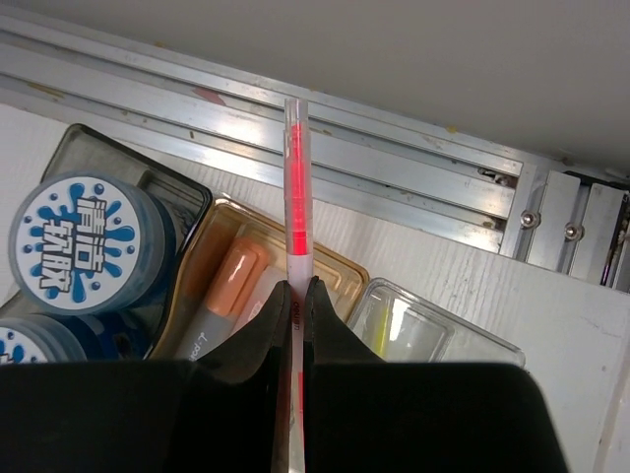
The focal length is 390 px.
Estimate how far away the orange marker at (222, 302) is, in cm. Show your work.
Physical size ≈ 2.2 cm
Endpoints: (206, 293), (240, 312)
Size in the image = √((240 − 206)² + (312 − 293)²) = 39 px
Distance = focal length × physical size / size in the image = 390 × 2.2 / 39 = 22.0 cm
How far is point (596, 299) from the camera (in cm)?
23.9
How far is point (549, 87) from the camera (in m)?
0.22
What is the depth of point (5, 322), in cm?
16.7
